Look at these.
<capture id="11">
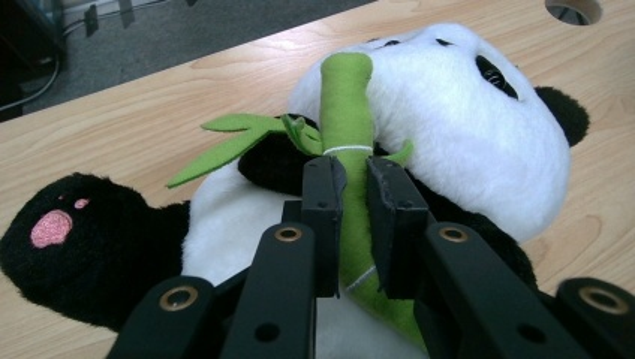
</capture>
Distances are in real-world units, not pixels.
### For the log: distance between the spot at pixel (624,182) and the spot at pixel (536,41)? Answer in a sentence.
Measured in 3D, the distance from the spot at pixel (624,182) to the spot at pixel (536,41) is 13.6 cm.

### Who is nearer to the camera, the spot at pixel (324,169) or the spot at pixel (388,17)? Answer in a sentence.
Of the spot at pixel (324,169) and the spot at pixel (388,17), the camera is closer to the spot at pixel (324,169).

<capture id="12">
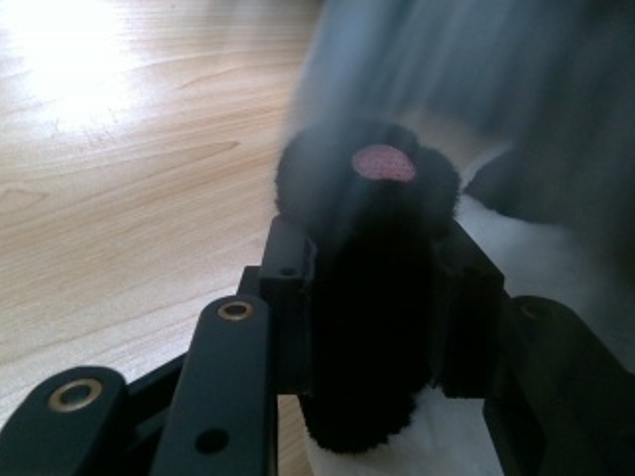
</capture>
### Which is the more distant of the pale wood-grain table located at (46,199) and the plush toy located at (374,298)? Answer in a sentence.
Of the pale wood-grain table located at (46,199) and the plush toy located at (374,298), the camera is farther from the pale wood-grain table.

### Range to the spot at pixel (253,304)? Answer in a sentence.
The camera sees the spot at pixel (253,304) at a depth of 7.5 cm.

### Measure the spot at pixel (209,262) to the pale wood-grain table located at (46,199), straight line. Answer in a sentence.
Going straight from the spot at pixel (209,262) to the pale wood-grain table located at (46,199) covers 7.0 cm.

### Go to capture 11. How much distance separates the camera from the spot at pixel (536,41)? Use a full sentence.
The distance between the camera and the spot at pixel (536,41) comes out to 27.9 cm.

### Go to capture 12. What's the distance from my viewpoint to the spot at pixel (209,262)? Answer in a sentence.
The spot at pixel (209,262) lies at roughly 18.2 cm from the camera.

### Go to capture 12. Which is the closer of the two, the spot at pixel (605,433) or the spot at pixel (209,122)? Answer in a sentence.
For the spot at pixel (605,433) versus the spot at pixel (209,122), closer to the camera is the spot at pixel (605,433).

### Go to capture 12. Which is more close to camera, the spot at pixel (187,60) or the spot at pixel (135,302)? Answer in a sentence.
Of the spot at pixel (135,302) and the spot at pixel (187,60), the one nearer the lens is the spot at pixel (135,302).

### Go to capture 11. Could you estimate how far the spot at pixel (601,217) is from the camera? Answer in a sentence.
The image puts the spot at pixel (601,217) at a depth of 21.1 cm.

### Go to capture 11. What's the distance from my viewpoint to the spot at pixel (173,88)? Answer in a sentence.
The spot at pixel (173,88) is at a depth of 26.5 cm.

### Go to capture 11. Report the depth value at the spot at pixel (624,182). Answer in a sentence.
Relative to the camera, the spot at pixel (624,182) sits at a depth of 22.1 cm.

